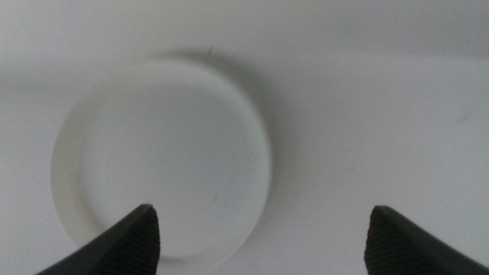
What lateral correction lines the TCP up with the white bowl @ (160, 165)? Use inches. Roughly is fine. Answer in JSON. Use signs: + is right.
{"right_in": -3}

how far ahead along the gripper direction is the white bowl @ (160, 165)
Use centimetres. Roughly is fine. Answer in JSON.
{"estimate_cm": 17}

